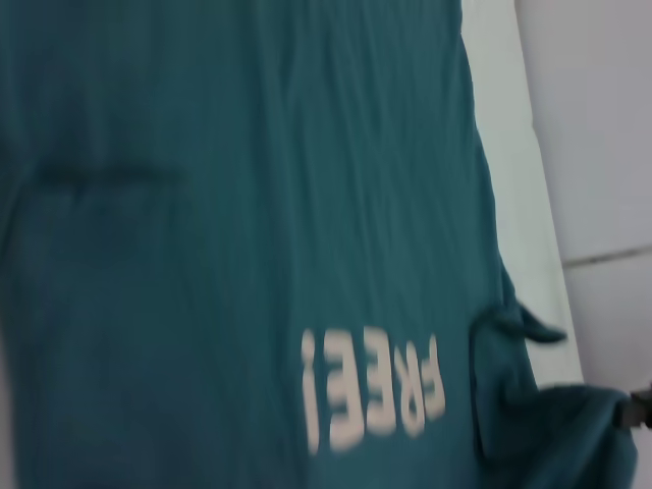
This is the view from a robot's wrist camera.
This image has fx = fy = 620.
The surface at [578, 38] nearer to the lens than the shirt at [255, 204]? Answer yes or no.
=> No.
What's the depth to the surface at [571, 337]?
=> 80.0 cm.
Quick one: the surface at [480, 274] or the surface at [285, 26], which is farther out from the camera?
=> The surface at [480, 274].
